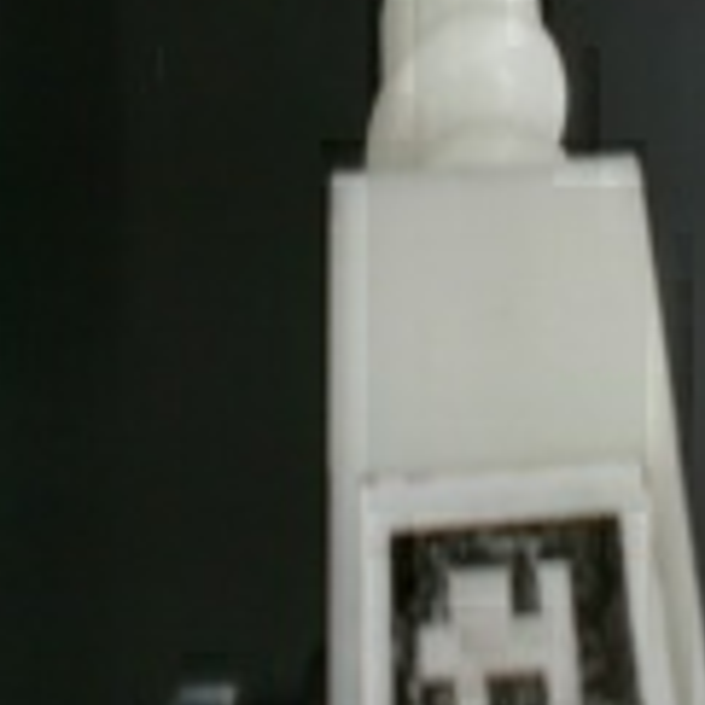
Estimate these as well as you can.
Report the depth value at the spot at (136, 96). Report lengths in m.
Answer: Around 0.211 meters
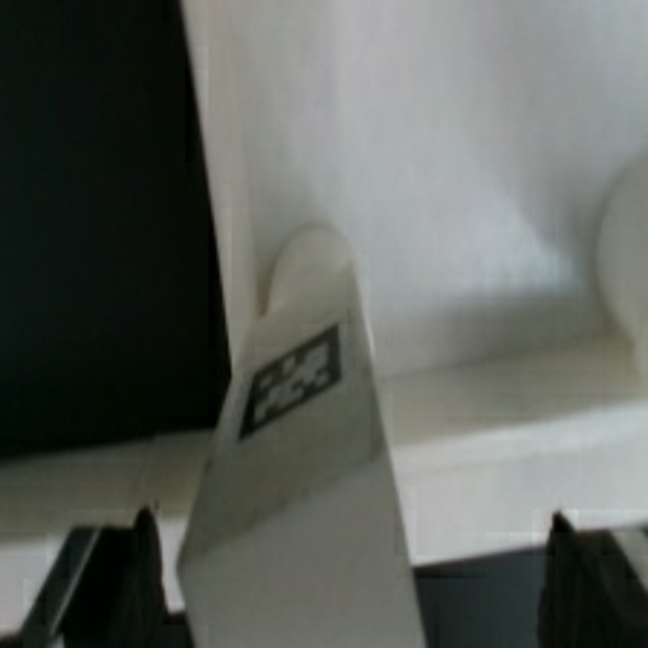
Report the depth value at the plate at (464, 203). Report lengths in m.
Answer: Around 0.153 meters
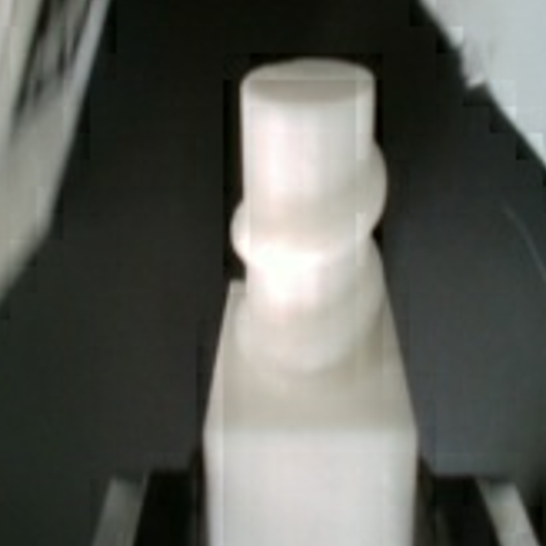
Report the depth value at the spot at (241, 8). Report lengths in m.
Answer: Around 0.097 meters
